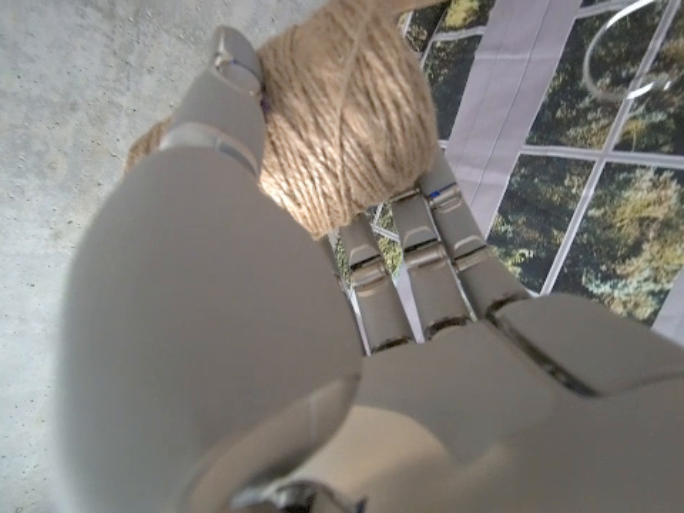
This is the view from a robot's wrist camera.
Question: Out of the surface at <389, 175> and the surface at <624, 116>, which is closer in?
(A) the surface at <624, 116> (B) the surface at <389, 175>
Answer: B

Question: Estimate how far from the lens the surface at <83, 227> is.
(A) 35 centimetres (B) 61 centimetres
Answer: B

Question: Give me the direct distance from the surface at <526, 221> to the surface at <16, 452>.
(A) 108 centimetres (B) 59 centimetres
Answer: A

